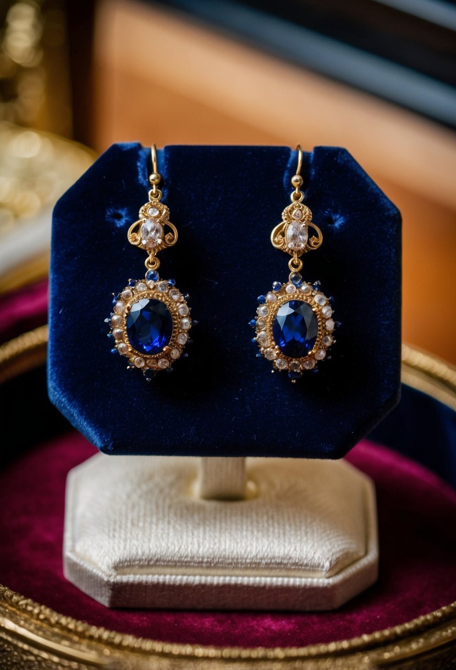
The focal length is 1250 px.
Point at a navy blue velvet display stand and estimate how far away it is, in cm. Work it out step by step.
Location: (225, 304)
Edge pixels: (50, 301), (399, 307)
Apparent span = sqrt((399 - 50)**2 + (307 - 301)**2) = 349 px
Real span ~ 6.0 cm
Depth = focal length * real span / apparent span = 1250 * 6.0 / 349 = 21.5 cm
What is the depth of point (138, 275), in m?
0.219
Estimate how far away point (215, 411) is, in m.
0.215
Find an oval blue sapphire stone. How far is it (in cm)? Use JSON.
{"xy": [295, 329], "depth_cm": 21.3}
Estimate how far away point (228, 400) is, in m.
0.216
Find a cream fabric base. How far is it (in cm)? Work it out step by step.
Location: (216, 536)
Edge pixels: (67, 531), (374, 539)
Apparent span = sqrt((374 - 67)**2 + (539 - 531)**2) = 307 px
Real span ~ 5.5 cm
Depth = focal length * real span / apparent span = 1250 * 5.5 / 307 = 22.4 cm
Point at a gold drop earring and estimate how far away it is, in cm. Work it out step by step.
Location: (294, 298)
Edge pixels: (292, 381), (298, 144)
Apparent span = sqrt((298 - 292)**2 + (381 - 144)**2) = 237 px
Real span ~ 4.0 cm
Depth = focal length * real span / apparent span = 1250 * 4.0 / 237 = 21.1 cm
